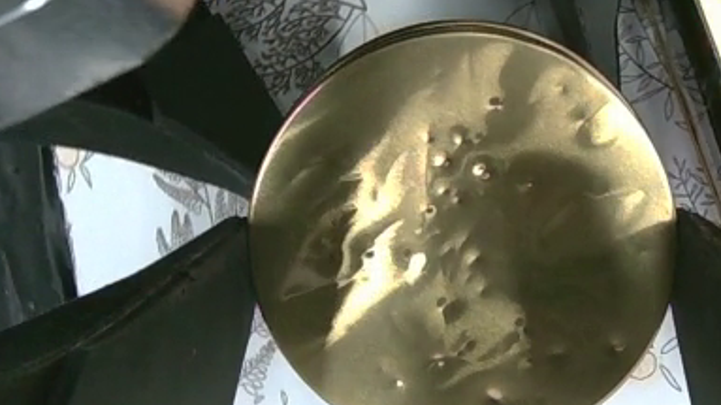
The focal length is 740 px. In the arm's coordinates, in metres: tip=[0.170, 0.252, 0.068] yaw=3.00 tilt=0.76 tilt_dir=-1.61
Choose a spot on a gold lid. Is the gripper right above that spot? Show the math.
Gold lid: pixel (462, 211)
Going straight down, the gripper lands at: (466, 231)
Gap right in the image ≈ 0.000 m
Gap up in the image ≈ 0.006 m
Image right, in the arm's axes = (cos(yaw), sin(yaw)) = (cos(3.00), sin(3.00)) = (-0.990, 0.141)
Image up, in the arm's axes = (-sin(yaw), cos(yaw)) = (-0.141, -0.990)
Move = gap right * image right + gap up * image up = 0.000 * (-0.990, 0.141) + 0.006 * (-0.141, -0.990) = (-0.001, -0.006) m
New position = tip + move = (0.170, 0.252) + (-0.001, -0.006) = (0.169, 0.246) m
Length of the move = sqrt((-0.001)^2 + (-0.006)^2) = 0.006 m
Lined up (within 0.02 m)? 0.006 < 0.02, so yes
